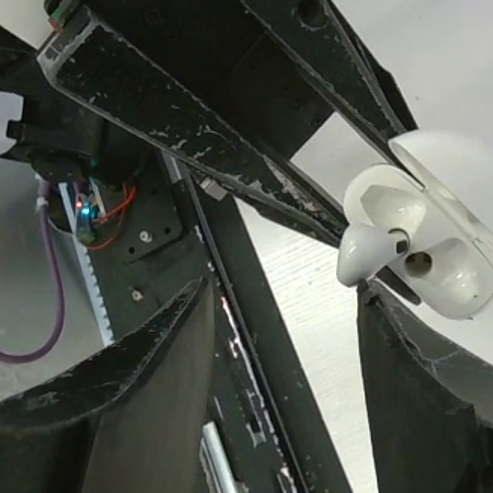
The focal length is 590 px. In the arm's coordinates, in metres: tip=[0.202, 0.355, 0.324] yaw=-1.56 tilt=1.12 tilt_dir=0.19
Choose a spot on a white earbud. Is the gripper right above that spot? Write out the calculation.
White earbud: pixel (368, 249)
Where the gripper would land: (433, 326)
Error right in the picture ≈ 0.021 m, after correcting for the viewing angle (in raw pixels, the point is left of the landing spot)
Error up in the picture ≈ 0.011 m
Picture right, in the arm's axes = (cos(yaw), sin(yaw)) = (cos(-1.56), sin(-1.56)) = (0.011, -1.000)
Picture up, in the arm's axes = (-sin(yaw), cos(yaw)) = (1.000, 0.011)
Move = error right × picture right + error up × picture up = 0.021 × (0.011, -1.000) + 0.011 × (1.000, 0.011) = (0.011, -0.021) m
New position = tip + move = (0.202, 0.355) + (0.011, -0.021) = (0.213, 0.334) m
Distance to move = √(0.011² + (-0.021)²) = 0.024 m
Lined up (within 0.02 m)? 0.024 ≥ 0.02, so no
